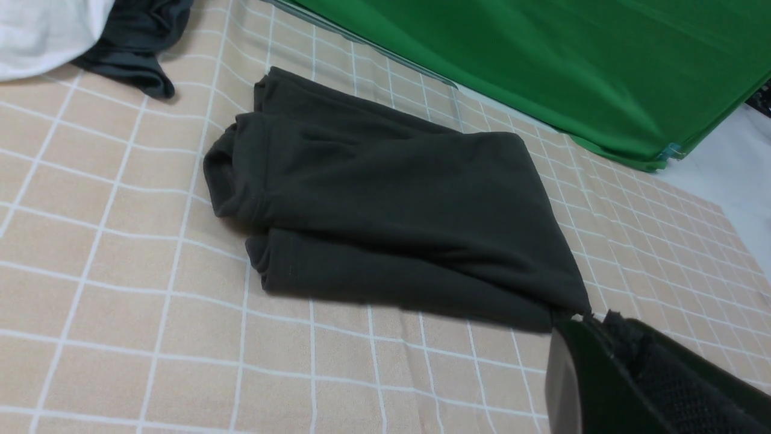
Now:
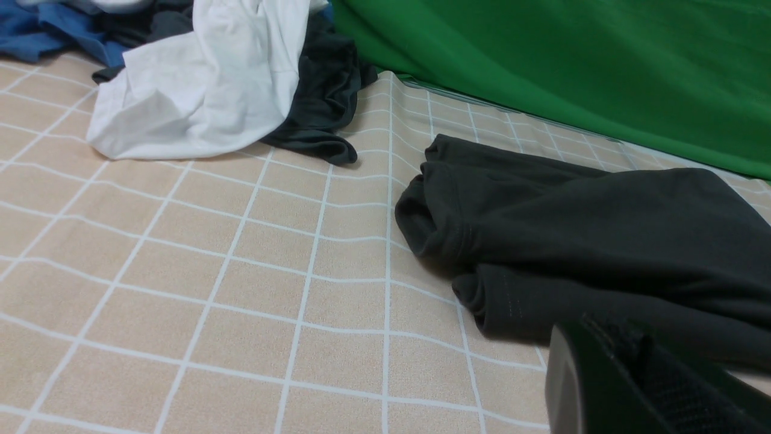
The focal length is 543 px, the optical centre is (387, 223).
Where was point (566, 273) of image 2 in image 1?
[348, 240]
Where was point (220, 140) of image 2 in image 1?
[16, 62]
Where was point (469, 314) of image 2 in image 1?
[256, 273]
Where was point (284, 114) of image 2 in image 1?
[96, 36]
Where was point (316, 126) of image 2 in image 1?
[134, 47]
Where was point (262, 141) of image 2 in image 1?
[70, 63]
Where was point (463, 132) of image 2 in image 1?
[300, 64]
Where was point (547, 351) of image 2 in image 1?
[319, 306]
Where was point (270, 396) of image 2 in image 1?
[43, 355]
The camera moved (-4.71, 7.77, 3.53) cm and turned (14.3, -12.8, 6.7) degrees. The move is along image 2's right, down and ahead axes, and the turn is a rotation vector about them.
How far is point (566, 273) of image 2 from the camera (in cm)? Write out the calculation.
Same point in image 1: (348, 240)
Lens distortion: small
Corrected for the turn = (348, 240) rotated by (-14.3, 12.8, -6.7) degrees = (482, 378)
Parallax in y = 378 - 273 = 105 px
Pixels from centre = 378 - 223 = 155 px
Depth = (focal length * move down - pixels from centre * move ahead) / parallax = (543 * 7.77 - 155 * 3.53) / 105 = (4219.11 - 547.15) / 105 = 3671.96 / 105 = 35.0 cm
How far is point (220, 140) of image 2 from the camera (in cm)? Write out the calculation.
Same point in image 1: (16, 62)
Lens distortion: small
Corrected for the turn = (16, 62) rotated by (-14.3, 12.8, -6.7) degrees = (174, 243)
Parallax in y = 243 - 140 = 103 px
Pixels from centre = 243 - 223 = 20 px
Depth = (focal length * move down - pixels from centre * move ahead) / parallax = (543 * 7.77 - 20 * 3.53) / 103 = (4219.11 - 70.6) / 103 = 4148.51 / 103 = 40.3 cm
